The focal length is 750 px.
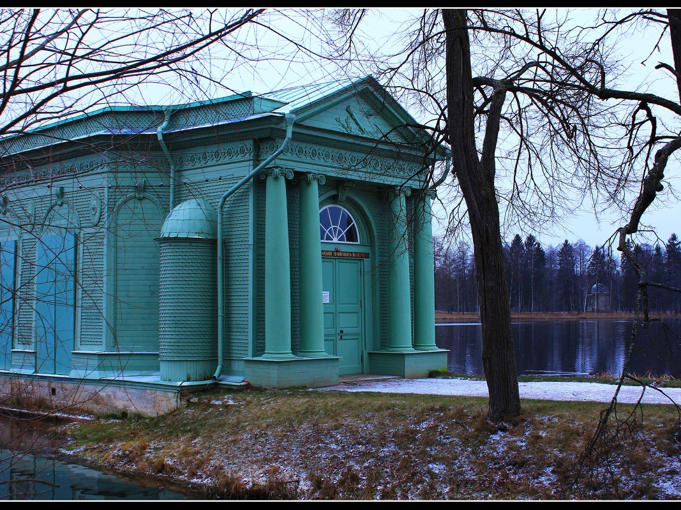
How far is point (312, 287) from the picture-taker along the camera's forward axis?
50.0 ft

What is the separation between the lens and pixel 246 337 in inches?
585

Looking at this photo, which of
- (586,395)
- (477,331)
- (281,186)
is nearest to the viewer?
(586,395)

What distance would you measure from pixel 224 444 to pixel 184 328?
349 centimetres

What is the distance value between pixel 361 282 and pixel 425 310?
1.74 metres

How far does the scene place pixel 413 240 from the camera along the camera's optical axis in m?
17.4

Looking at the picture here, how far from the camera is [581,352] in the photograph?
39.1 meters

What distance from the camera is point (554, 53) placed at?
938 cm

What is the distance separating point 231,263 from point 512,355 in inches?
277

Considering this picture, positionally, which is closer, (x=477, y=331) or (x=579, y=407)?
(x=579, y=407)

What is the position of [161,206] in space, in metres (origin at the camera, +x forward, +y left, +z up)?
(16.16, 3.84, 1.05)

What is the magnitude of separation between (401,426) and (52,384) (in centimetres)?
894

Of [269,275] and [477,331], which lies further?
[477,331]

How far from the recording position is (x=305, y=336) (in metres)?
15.3

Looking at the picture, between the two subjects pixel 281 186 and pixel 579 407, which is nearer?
pixel 579 407

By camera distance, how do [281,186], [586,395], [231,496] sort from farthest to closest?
[281,186] → [586,395] → [231,496]

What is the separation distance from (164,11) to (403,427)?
725cm

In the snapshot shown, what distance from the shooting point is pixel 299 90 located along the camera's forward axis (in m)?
16.2

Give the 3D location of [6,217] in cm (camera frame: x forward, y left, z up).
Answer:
(1526, 678, 77)

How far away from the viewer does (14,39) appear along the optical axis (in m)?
4.84

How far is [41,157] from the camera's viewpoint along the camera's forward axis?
19.9ft

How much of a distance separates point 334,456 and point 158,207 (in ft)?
25.7

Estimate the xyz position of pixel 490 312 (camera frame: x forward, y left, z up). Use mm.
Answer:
(9866, -1960, -747)
